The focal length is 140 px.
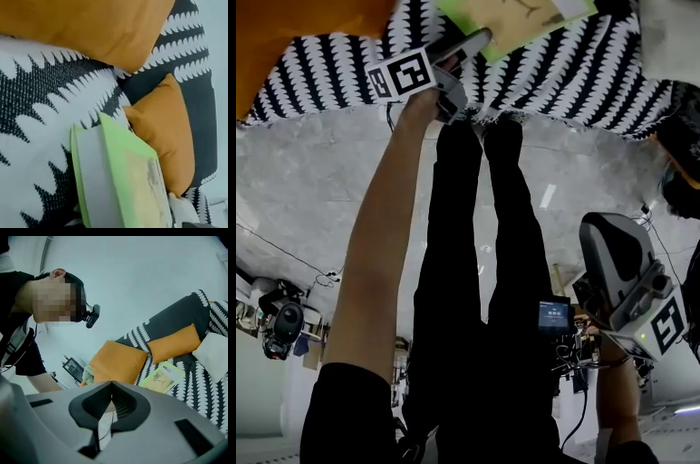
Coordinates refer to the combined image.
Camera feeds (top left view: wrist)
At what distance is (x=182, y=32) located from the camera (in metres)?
0.38

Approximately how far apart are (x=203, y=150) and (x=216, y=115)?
16.7 cm

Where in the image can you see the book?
(122, 219)

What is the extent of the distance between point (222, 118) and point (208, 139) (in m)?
0.12

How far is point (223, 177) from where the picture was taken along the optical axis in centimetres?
68.0

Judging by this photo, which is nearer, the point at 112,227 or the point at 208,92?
the point at 112,227

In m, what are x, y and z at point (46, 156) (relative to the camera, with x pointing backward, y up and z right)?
(-0.091, -0.026, -0.046)

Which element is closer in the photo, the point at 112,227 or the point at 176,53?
the point at 112,227

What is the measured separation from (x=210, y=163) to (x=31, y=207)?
2.408ft

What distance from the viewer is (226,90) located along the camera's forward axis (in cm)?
48.8

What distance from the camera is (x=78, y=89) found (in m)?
0.17

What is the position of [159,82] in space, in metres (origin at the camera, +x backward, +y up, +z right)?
(-0.400, 0.092, 0.124)

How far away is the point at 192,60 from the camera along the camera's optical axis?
0.41 m

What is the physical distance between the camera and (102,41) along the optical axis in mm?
204

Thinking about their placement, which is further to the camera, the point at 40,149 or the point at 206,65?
the point at 206,65

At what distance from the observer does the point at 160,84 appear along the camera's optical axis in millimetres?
386

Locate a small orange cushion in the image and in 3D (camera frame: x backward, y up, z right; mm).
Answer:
(165, 133), at (-354, -48, 132)

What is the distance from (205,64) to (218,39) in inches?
4.91

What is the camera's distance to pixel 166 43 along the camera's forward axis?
38.9cm
